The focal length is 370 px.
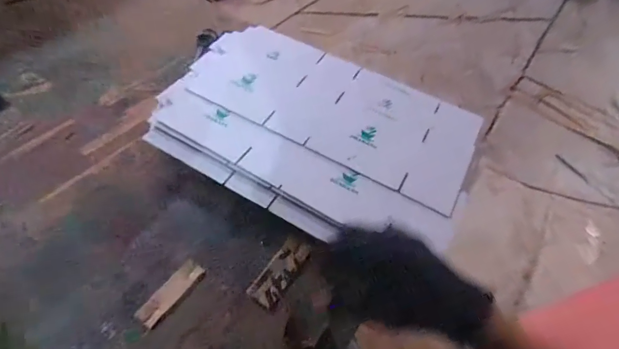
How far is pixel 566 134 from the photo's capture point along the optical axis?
4.834 ft

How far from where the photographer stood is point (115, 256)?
19.38 inches

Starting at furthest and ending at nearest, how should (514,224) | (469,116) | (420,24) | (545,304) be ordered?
(420,24)
(514,224)
(545,304)
(469,116)

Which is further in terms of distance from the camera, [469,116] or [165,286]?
[469,116]

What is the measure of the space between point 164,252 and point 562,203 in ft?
4.548

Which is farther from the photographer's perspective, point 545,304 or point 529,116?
point 529,116

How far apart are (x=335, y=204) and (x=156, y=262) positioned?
0.250m

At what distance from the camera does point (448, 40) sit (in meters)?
2.016

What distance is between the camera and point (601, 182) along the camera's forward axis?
1.431 meters

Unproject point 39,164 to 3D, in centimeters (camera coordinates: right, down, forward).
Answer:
(-40.9, -1.6, 56.5)

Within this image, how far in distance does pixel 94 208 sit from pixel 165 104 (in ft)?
0.599

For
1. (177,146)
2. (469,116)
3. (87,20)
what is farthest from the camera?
(87,20)

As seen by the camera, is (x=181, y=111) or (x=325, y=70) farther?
(x=325, y=70)

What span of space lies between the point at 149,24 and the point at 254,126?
45.8 centimetres

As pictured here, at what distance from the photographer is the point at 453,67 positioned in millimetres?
1979

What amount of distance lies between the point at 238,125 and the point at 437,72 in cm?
160.2

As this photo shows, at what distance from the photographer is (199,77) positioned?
61.0 centimetres

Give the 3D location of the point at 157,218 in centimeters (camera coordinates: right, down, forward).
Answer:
(-21.7, 6.2, 53.3)

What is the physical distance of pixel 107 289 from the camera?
0.463 metres

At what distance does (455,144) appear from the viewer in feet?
1.836

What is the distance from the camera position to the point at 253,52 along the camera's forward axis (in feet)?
2.153

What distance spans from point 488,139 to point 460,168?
124.7 centimetres

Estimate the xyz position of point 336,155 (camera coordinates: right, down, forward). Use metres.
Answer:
(0.039, -0.027, 0.536)
